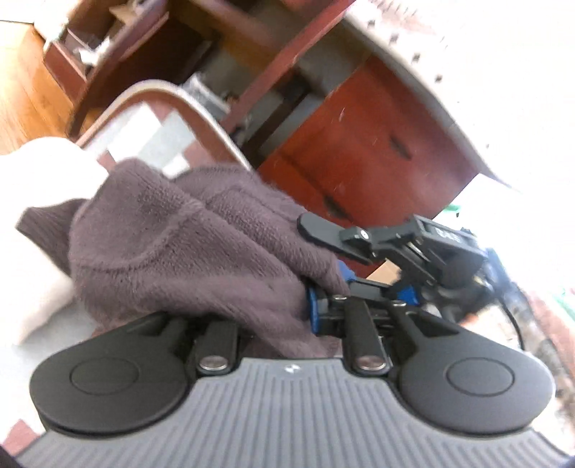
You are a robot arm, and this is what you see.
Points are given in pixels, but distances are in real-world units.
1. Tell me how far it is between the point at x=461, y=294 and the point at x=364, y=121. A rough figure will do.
47 cm
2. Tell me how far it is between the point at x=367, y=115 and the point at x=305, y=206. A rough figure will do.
25 cm
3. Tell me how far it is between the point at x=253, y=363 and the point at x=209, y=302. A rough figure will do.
3 cm
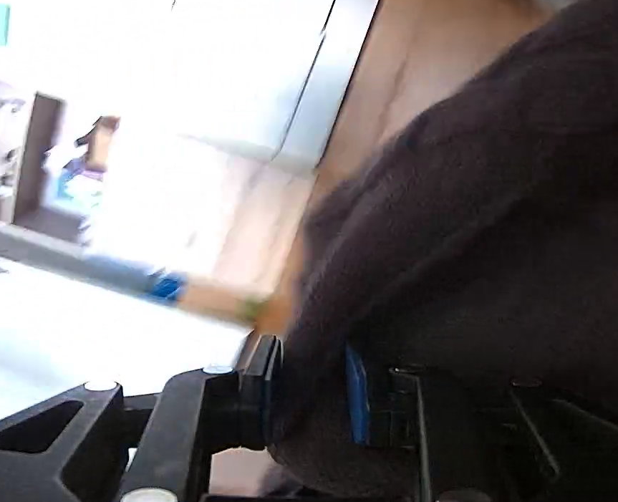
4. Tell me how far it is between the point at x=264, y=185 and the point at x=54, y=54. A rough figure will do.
83 cm
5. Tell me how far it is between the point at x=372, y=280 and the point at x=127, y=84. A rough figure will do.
167 cm
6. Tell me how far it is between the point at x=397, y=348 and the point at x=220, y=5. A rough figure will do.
159 cm
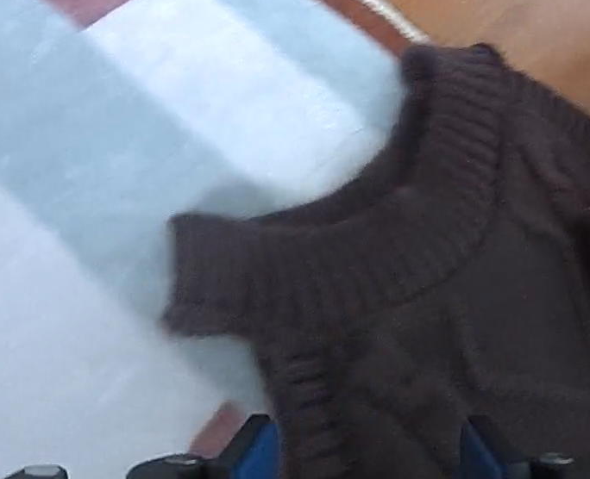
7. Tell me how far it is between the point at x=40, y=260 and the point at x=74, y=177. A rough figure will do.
3 cm
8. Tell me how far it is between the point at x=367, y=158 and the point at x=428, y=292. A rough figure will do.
6 cm
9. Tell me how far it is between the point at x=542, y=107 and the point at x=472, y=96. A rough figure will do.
4 cm
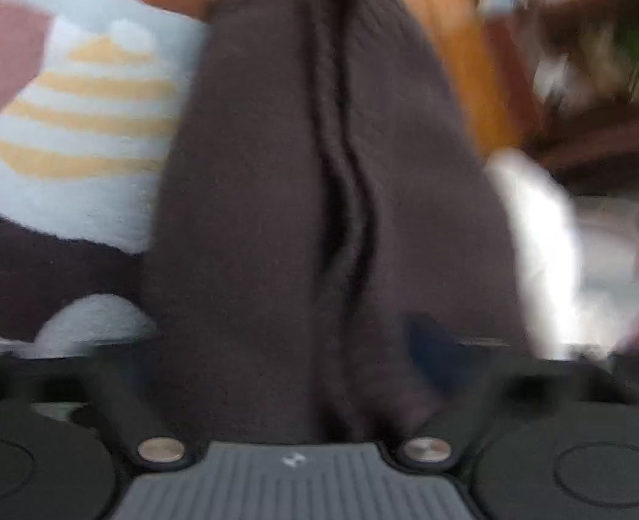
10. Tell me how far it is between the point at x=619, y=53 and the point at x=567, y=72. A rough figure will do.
20 cm
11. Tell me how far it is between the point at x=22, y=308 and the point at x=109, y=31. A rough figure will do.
12 cm
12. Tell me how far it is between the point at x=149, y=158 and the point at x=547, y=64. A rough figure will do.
121 cm
